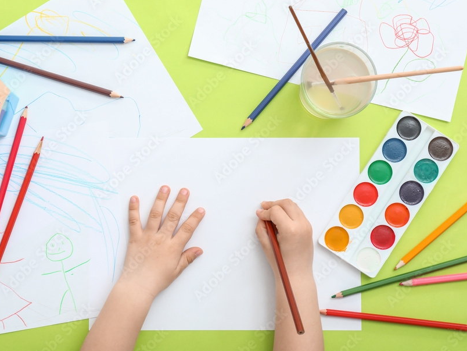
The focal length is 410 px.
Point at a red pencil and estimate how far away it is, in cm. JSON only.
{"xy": [4, 184], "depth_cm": 46.4}
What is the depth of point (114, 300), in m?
0.455
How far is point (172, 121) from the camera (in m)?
0.474
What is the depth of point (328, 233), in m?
0.473
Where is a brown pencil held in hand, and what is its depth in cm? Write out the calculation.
Pixel: (284, 277)
Edges: (267, 220), (302, 333)
Size in pixels = √((302 − 267)² + (333 − 220)²) = 118 px
Physical size ≈ 11.0 cm
Distance from the camera = focal length × physical size ÷ size in pixels = 410 × 11.0 ÷ 118 = 38.2 cm
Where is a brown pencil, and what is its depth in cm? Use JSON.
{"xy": [49, 75], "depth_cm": 47.2}
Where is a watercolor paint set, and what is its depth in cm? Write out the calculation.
Pixel: (388, 193)
Edges: (345, 261), (431, 127)
Size in pixels = √((431 − 345)² + (261 − 127)²) = 159 px
Physical size ≈ 18.2 cm
Distance from the camera = focal length × physical size ÷ size in pixels = 410 × 18.2 ÷ 159 = 46.9 cm
